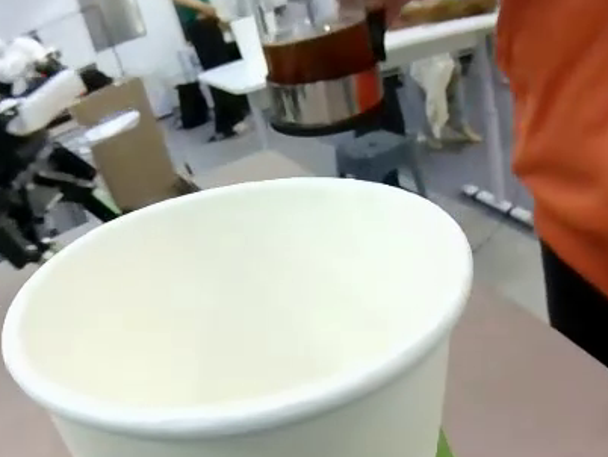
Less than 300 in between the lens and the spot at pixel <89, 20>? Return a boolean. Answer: True
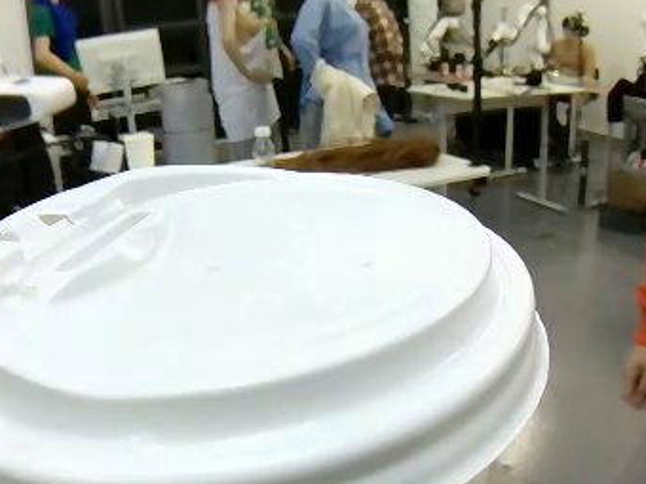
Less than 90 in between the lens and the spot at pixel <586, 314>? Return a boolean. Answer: False
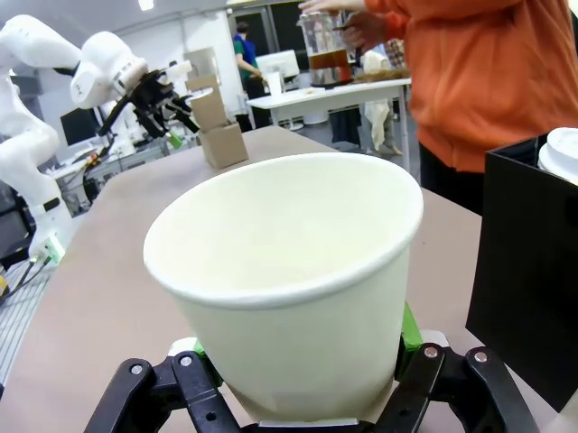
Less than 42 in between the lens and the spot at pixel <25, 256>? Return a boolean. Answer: False
